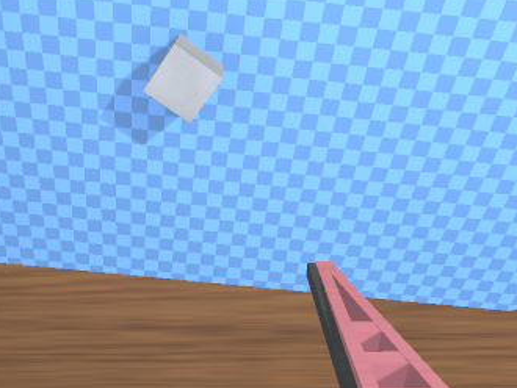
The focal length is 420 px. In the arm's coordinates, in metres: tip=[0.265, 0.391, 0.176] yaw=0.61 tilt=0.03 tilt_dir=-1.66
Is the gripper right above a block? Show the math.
Block: at (185, 79)
Spot straight below the gripper: (182, 110)
Gap right in the image ≈ 0.003 m
Gap up in the image ≈ 0.016 m
Image right, in the arm's axes = (cos(yaw), sin(yaw)) = (cos(0.61), sin(0.61)) = (0.820, 0.573)
Image up, in the arm's axes = (-sin(yaw), cos(yaw)) = (-0.573, 0.820)
Move = gap right × image right + gap up × image up = 0.003 × (0.820, 0.573) + 0.016 × (-0.573, 0.820) = (-0.007, 0.015) m
Goal = tip + move = (0.265, 0.391) + (-0.007, 0.015) = (0.258, 0.406) m
Length of the move = √((-0.007)² + 0.015²) = 0.017 m
Lined up (within 0.02 m)? 0.017 < 0.02, so yes
